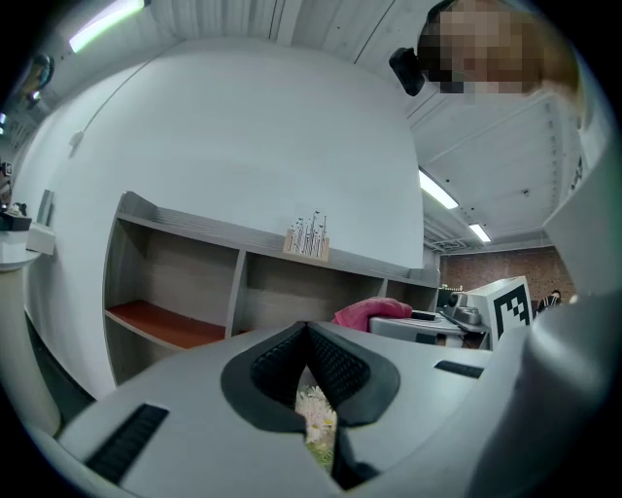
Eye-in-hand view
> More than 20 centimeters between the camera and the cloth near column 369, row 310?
no
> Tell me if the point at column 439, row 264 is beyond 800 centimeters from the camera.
no
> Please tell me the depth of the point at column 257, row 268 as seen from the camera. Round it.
around 37 centimeters
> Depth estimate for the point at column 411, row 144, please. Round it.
around 65 centimeters
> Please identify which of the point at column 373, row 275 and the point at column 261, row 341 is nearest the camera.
the point at column 261, row 341
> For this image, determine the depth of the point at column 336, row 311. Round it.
around 41 centimeters
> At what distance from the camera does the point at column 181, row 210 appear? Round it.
around 31 centimeters
